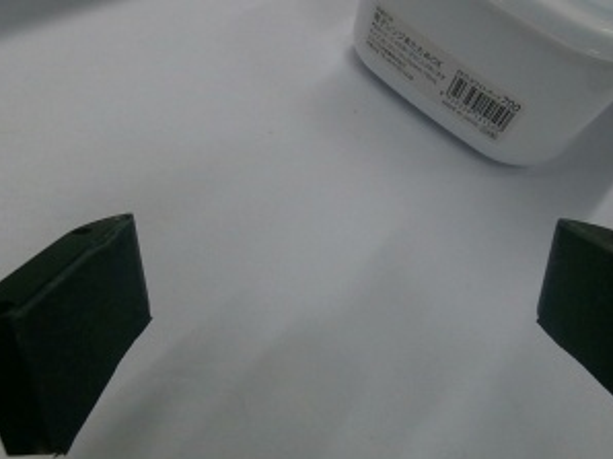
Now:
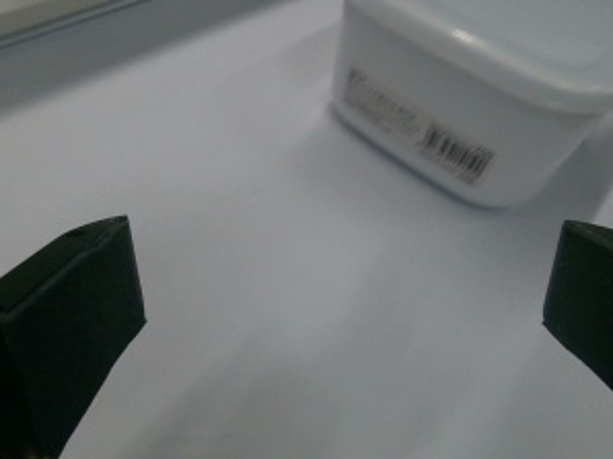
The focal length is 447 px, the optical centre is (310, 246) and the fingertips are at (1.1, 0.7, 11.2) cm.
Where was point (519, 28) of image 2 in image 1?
out of view
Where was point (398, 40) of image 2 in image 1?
out of view
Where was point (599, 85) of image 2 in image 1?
out of view
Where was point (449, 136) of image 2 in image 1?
[476, 85]
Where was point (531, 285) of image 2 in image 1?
[540, 256]
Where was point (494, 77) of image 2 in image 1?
[533, 19]
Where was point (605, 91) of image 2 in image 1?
out of view
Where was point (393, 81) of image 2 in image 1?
[422, 22]
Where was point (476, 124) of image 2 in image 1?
[506, 73]
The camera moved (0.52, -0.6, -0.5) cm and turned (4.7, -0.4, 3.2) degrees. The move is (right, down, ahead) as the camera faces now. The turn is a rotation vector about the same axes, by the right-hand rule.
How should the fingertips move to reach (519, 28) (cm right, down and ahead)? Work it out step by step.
Same point in image 1: out of view, so can't triangulate
Depth ≈ 14.8 cm
Right of the camera = (x − centre x) × depth / focal length = (519 − 310) × 14.8 / 447 = 6.9 cm
Down from the camera = (y − centre y) × depth / focal length = (28 − 246) × 14.8 / 447 = -7.2 cm
Offset = (right, down, depth) − fingertips = (6.9, -7.2, 14.8) − (1.1, 0.7, 11.2) = (5.8, -7.9, 3.6) cm
Is that point where the fingertips would close? no
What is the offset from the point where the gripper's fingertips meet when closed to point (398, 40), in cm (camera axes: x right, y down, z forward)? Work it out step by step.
Same point in image 1: out of view, so can't triangulate
Depth ≈ 16.0 cm
Right of the camera = (x − centre x) × depth / focal length = (398 − 310) × 16.0 / 447 = 3.1 cm
Down from the camera = (y − centre y) × depth / focal length = (40 − 246) × 16.0 / 447 = -7.4 cm
Offset = (right, down, depth) − fingertips = (3.1, -7.4, 16.0) − (1.1, 0.7, 11.2) = (2.0, -8.1, 4.8) cm
Is that point where the fingertips would close? no
